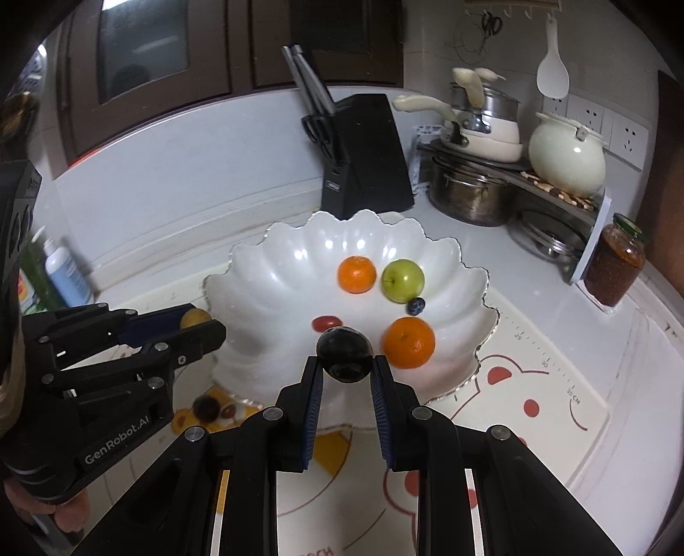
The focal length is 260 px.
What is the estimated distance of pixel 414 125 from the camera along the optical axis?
0.446 m

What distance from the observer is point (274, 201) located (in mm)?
464

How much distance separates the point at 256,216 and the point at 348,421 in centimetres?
41.7

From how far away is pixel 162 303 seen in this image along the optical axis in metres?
0.326

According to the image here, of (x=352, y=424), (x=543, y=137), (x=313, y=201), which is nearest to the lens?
(x=352, y=424)

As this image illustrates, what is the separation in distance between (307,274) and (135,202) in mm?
346

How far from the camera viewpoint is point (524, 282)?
13.36 inches

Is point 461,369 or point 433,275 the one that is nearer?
point 461,369

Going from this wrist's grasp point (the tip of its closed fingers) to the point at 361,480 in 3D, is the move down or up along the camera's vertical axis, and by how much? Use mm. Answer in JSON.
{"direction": "down", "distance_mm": 110}

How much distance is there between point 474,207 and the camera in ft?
1.449

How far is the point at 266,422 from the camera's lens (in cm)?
7.3

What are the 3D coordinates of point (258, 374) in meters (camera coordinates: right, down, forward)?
(-0.080, 0.073, 0.224)

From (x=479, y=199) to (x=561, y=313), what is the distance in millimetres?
257

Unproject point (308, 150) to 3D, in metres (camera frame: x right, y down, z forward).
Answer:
(-0.071, -0.272, 0.444)

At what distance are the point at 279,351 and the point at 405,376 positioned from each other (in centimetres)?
12.6

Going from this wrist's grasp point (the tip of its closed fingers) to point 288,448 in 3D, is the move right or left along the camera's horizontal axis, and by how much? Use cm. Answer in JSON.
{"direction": "left", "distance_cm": 1.8}

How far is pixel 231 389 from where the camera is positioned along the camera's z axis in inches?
6.45

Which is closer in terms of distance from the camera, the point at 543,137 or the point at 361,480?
the point at 361,480

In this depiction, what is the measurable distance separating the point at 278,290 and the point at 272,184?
9.91 inches

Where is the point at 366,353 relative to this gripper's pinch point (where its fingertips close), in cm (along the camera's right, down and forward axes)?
(0.8, -1.0, -1.2)

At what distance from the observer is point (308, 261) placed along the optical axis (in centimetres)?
34.1

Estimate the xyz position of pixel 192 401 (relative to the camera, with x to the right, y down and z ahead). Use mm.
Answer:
(-155, 108, 219)

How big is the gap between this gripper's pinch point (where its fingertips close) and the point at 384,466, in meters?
0.117

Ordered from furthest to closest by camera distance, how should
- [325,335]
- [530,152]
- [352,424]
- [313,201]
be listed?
[313,201], [530,152], [352,424], [325,335]

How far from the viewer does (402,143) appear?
0.462 metres

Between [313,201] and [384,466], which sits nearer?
[384,466]

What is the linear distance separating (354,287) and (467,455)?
9.79 inches
